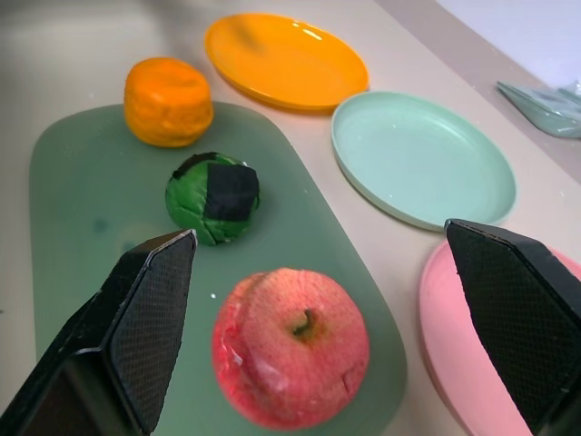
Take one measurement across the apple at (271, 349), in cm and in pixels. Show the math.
Actual size ≈ 7.6 cm
Edges: (212, 349), (369, 349)
Size in pixels = 369 - 212 = 157 px
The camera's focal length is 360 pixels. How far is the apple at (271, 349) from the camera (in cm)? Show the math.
Depth = focal length × actual size / size in pixels = 360 × 7.6 / 157 = 17.4 cm
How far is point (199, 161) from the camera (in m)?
0.234
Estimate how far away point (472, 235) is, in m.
0.087
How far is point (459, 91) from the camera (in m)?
0.513
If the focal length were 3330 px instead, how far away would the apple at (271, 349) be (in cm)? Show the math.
Depth = focal length × actual size / size in pixels = 3330 × 7.6 / 157 = 161.2 cm
